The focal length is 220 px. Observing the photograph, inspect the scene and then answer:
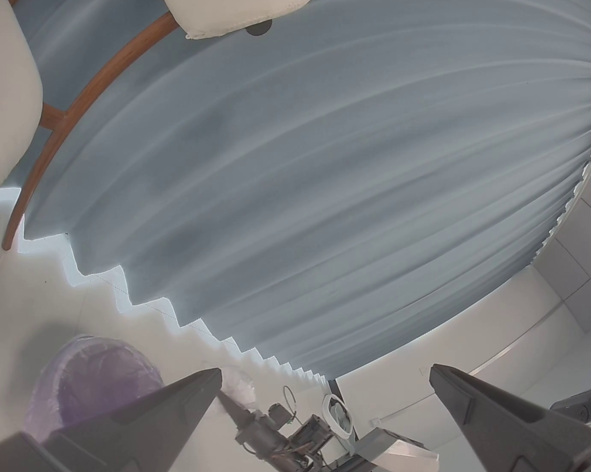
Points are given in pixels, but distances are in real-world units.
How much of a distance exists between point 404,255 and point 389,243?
0.435 feet

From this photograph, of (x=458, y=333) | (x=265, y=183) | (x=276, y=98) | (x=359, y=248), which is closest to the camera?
(x=276, y=98)

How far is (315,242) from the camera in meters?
0.731

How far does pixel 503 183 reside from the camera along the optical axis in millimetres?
735

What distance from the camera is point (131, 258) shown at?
22.20 inches

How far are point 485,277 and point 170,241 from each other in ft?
6.662

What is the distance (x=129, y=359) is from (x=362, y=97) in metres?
0.720

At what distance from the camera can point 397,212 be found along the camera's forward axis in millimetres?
699

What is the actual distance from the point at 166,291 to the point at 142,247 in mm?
161

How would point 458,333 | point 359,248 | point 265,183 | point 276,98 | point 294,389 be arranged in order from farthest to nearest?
point 458,333 → point 294,389 → point 359,248 → point 265,183 → point 276,98

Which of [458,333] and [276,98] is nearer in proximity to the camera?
[276,98]

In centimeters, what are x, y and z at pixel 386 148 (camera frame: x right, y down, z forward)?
(23.5, -23.8, 54.1)

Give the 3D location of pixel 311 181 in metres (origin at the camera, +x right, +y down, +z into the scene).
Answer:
(0.039, -0.142, 0.577)

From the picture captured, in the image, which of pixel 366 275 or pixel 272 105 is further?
pixel 366 275

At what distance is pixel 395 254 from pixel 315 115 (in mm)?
658

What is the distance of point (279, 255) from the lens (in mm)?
743

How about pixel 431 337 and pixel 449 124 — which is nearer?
pixel 449 124

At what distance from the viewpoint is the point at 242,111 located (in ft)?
1.365

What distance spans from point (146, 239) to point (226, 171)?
29.4cm

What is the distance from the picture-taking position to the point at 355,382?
1.832 m

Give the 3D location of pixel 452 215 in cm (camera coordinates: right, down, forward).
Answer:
(64.3, -10.2, 78.6)

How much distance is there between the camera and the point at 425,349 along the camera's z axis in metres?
1.735

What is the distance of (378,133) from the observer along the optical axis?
0.519 metres
